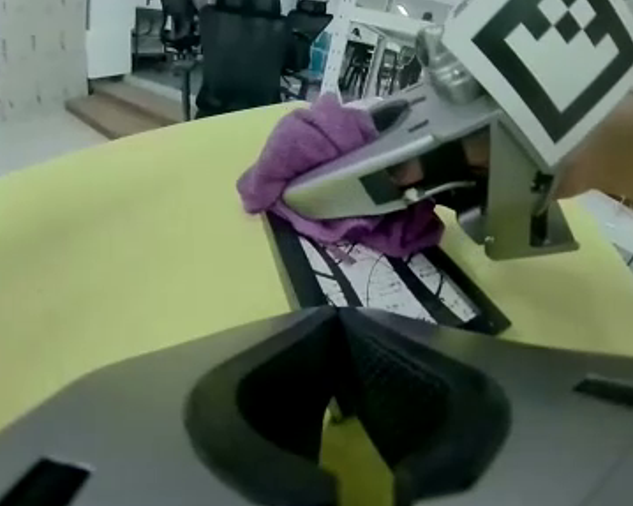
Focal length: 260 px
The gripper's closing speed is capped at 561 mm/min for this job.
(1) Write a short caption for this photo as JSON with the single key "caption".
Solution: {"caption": "A gripper holds a purple cloth against a dark-framed picture on a yellow table"}
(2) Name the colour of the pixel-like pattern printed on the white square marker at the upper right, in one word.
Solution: Black
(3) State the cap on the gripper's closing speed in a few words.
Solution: 561 mm/min
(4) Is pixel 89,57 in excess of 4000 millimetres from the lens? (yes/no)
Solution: No.
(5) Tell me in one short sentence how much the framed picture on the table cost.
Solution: I can't tell its price from the photo.
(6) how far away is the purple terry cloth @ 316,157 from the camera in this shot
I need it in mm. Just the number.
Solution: 147
